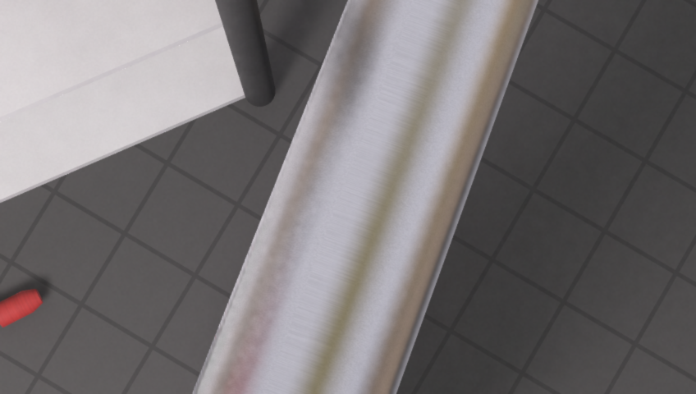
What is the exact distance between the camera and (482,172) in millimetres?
1036

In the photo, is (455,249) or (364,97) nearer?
(364,97)

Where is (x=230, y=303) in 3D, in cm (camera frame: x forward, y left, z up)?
(68.0, 4.3, -3.8)

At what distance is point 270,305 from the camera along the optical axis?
2.157 feet

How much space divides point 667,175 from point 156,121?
0.926ft

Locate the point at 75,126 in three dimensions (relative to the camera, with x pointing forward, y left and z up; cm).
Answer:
(102.9, 14.9, 3.8)

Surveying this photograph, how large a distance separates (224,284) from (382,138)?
37.1 cm

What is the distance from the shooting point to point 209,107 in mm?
1030

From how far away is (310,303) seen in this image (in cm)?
65.4

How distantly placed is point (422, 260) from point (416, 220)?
0.015 m

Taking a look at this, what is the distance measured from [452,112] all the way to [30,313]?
40.7cm

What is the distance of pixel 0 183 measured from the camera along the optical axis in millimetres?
1025

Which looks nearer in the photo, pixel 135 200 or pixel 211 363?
pixel 211 363

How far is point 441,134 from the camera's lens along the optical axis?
68.0cm

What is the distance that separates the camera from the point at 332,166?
2.206ft

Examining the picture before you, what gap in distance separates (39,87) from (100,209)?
208 mm

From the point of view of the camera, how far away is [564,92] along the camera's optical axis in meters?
1.041

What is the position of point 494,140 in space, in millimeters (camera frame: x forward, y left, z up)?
(1038, -81, 31)

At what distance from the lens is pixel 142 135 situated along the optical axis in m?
1.028

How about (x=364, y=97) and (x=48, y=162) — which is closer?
(x=364, y=97)

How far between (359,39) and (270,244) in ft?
0.274
